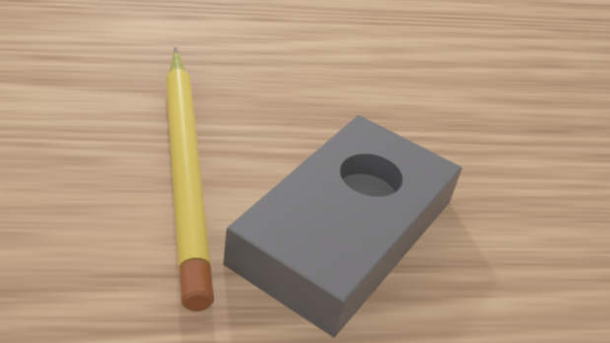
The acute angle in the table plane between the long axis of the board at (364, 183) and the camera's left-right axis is 55 deg.
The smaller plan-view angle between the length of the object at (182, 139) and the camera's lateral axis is 80 deg.
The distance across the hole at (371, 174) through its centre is 2.2 cm.
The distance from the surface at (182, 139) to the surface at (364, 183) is 6.8 cm.
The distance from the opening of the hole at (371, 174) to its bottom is 1.0 cm.
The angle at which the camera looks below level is 42 deg.
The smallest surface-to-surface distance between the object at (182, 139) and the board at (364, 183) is 0.5 cm.
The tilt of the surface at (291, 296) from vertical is 0 deg.
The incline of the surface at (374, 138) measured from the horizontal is 0 deg.
